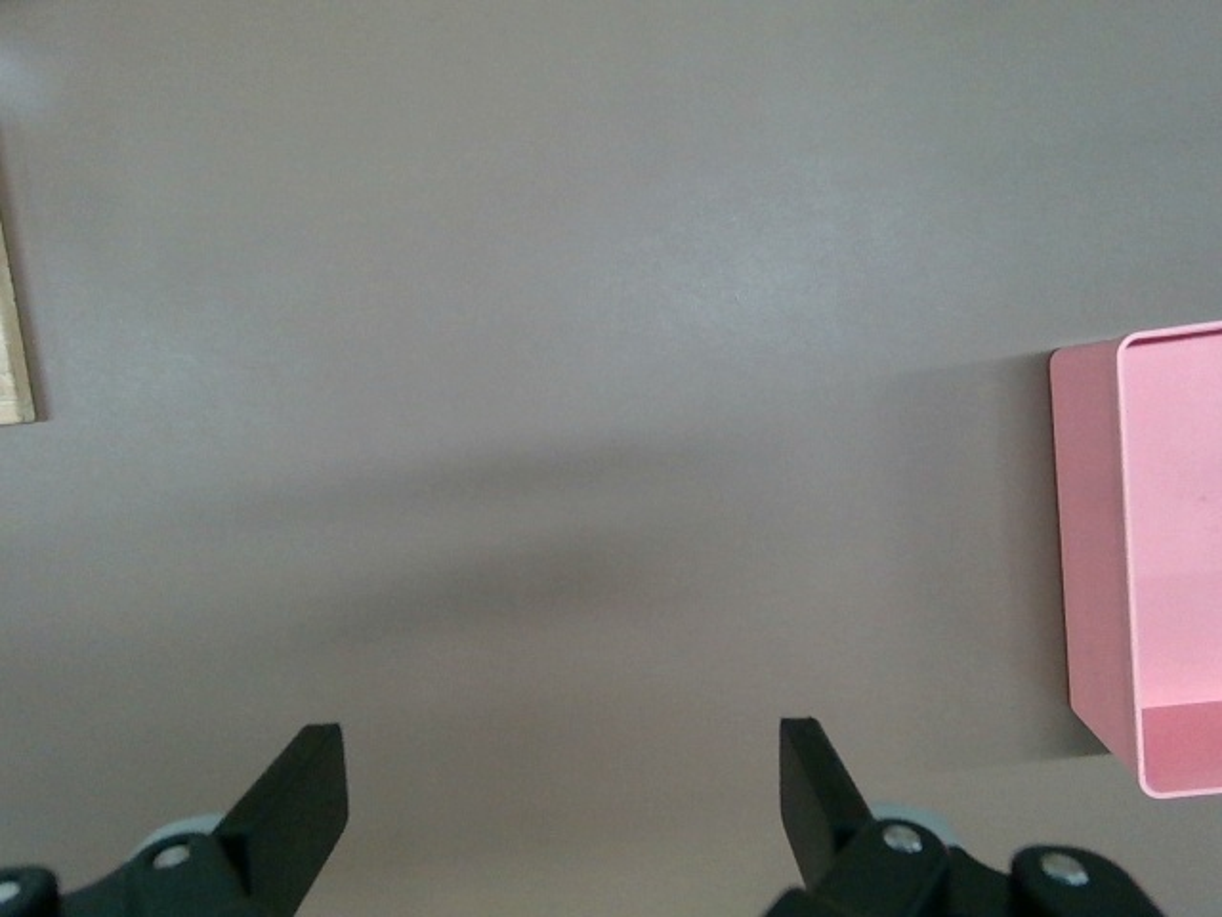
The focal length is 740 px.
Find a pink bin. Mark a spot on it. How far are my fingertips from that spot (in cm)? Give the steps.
Where the fingertips would meet: at (567, 730), depth ≈ 16.4 cm
Pink bin: at (1138, 396), depth ≈ 56.6 cm
Ahead = object depth - fingertip depth = 56.6 - 16.4 = 40.2 cm
Right of the fingertips ≈ 41.6 cm
Down from the fingertips ≈ -11.0 cm
Distance = sqrt(ahead^2 + right^2 + down^2) = sqrt(40.2^2 + 41.6^2 + (-11.0)^2) = 58.9 cm
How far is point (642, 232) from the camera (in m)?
0.572
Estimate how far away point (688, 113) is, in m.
0.559
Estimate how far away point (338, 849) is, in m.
0.659
